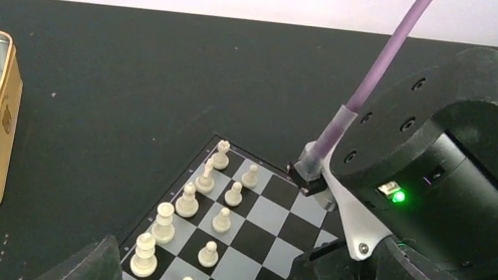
the board at <262, 239> along-axis offset from fingertips - 194 millimetres
